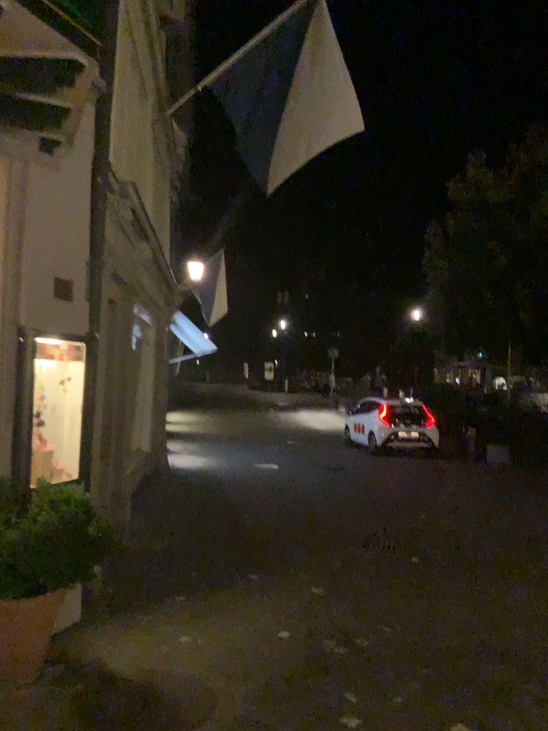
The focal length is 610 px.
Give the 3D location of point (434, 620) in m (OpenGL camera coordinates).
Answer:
(1.17, -1.90, -4.44)

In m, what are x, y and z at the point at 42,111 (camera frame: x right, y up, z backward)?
(-1.23, 1.31, -3.27)

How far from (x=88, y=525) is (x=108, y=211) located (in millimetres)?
2334

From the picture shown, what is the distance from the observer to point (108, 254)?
466cm

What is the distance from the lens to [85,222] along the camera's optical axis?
162 inches

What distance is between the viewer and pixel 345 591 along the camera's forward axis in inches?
195

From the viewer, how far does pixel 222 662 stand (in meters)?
3.65

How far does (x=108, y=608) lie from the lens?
4445mm

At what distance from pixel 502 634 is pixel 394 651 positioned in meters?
0.87

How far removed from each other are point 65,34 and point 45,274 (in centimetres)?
150

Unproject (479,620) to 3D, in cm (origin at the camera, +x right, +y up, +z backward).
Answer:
(150, -191, -446)

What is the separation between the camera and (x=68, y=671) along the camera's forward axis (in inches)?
134

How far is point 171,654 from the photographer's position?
3.73 meters

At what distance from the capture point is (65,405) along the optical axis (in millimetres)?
4152

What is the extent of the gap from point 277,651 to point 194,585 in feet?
4.21

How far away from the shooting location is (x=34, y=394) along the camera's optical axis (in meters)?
3.83
